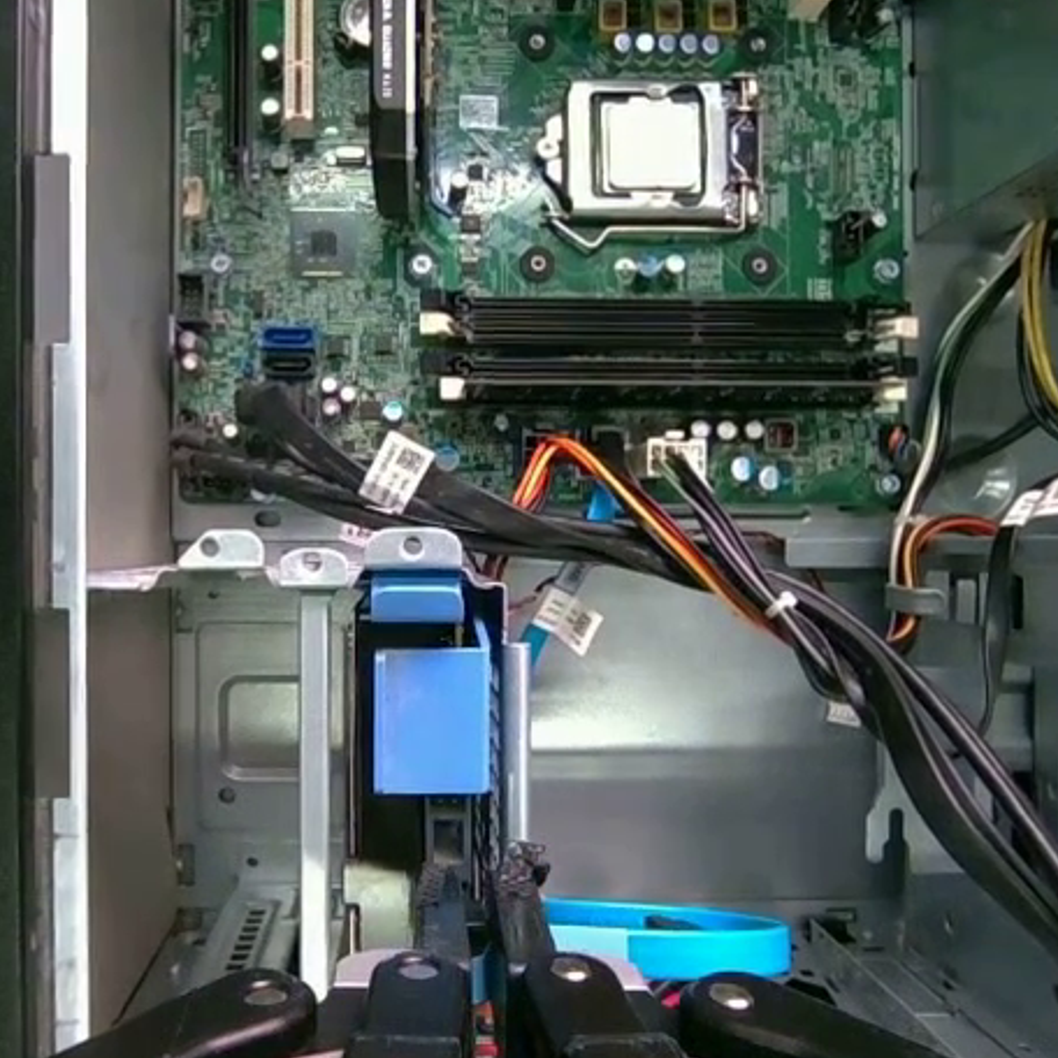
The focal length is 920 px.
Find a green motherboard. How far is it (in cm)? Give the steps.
Position in the image: (288, 244)
Endpoints: (177, 244), (903, 244)
Apparent size = 903 − 177 = 726 px
True size ≈ 24.4 cm
Distance = focal length × true size ÷ apparent size = 920 × 24.4 ÷ 726 = 30.9 cm
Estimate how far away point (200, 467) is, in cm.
26.0
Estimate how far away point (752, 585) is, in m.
0.251
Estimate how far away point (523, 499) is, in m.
0.263
